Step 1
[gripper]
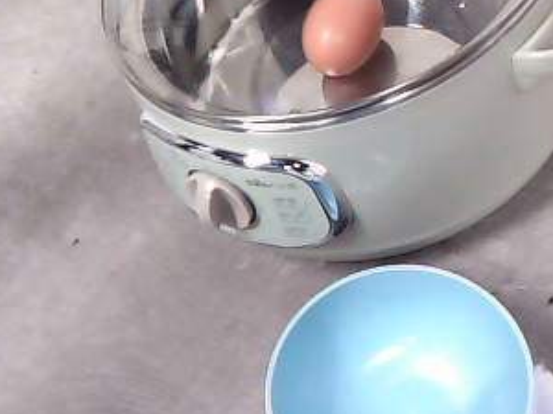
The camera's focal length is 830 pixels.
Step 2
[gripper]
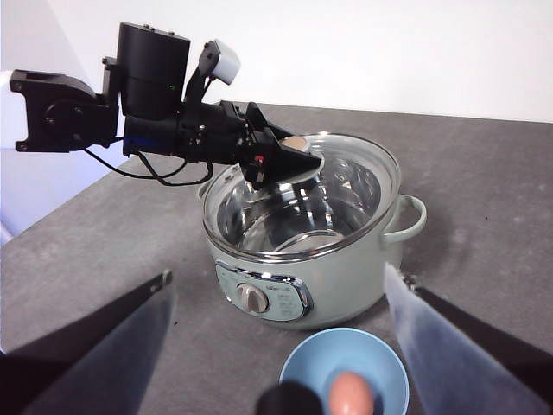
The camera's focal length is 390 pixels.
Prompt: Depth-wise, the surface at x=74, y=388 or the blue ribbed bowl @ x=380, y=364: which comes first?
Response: the surface at x=74, y=388

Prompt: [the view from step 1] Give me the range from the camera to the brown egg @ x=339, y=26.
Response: about 45.8 cm

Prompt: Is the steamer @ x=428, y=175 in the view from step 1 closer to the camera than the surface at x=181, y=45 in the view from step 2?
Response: no

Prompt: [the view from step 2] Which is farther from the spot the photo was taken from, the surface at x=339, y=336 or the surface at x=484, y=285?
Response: the surface at x=484, y=285

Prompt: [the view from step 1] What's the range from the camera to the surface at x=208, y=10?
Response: about 52.5 cm

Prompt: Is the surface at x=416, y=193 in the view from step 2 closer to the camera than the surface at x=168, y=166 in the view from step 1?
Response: no

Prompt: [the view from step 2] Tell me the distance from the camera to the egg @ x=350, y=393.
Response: about 36.9 cm

